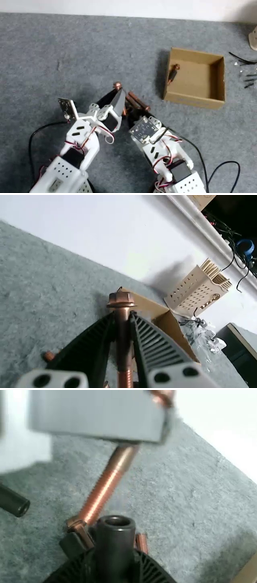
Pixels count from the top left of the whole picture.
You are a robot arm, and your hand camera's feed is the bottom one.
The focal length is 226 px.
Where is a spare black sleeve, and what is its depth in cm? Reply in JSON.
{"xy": [6, 498], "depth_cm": 18.9}
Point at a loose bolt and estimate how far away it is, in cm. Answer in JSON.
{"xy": [103, 488], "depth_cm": 9.8}
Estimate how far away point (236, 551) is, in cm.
28.1
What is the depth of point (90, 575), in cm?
11.3
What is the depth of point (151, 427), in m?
0.082
